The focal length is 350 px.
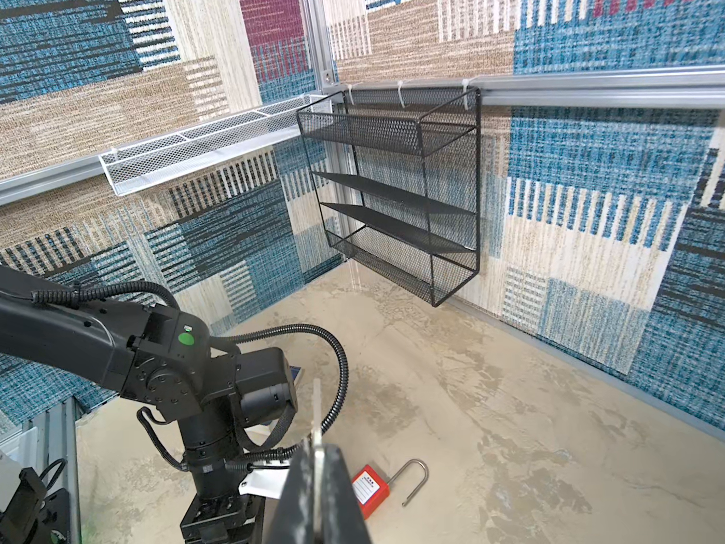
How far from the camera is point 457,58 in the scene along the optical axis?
565 millimetres

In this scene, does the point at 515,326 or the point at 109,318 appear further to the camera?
the point at 515,326

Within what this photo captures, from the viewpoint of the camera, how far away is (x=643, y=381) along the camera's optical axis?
571 mm

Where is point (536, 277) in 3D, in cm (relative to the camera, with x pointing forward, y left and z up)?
(63.3, -28.5, -0.8)

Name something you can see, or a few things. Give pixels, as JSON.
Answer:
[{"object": "thin metal key", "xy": [316, 407]}]

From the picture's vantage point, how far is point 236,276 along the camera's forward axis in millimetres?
816

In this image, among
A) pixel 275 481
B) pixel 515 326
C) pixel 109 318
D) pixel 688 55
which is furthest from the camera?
pixel 515 326

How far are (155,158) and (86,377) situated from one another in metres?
0.435

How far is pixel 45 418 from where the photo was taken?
609 mm

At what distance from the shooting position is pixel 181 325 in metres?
0.317

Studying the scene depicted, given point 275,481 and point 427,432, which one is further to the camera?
point 427,432

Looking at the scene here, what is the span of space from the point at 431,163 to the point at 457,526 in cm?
52.1

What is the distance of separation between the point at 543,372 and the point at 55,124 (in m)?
0.866

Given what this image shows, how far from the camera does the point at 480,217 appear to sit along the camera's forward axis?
62.5 cm

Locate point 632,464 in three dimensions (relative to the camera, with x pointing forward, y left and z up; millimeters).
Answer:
(471, -322, -218)

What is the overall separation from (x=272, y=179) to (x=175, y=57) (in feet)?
0.953

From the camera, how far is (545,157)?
0.543 metres

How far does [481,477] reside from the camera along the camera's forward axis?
18.50 inches
